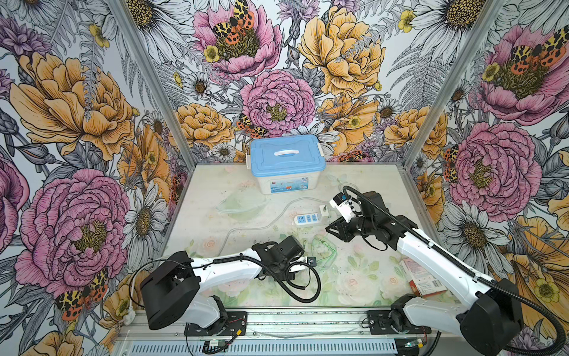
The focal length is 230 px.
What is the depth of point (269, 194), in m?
1.099
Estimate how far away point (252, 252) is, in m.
0.592
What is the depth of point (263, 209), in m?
1.053
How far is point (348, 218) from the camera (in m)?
0.717
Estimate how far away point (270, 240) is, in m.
0.953
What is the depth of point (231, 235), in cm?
96.6
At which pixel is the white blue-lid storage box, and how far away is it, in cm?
(280, 164), 99.9 cm
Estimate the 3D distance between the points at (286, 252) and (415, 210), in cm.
72.0
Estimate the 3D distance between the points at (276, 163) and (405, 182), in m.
0.692
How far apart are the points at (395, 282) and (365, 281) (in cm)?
11.1
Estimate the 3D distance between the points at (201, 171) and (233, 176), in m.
0.184
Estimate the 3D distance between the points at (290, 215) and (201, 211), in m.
0.416
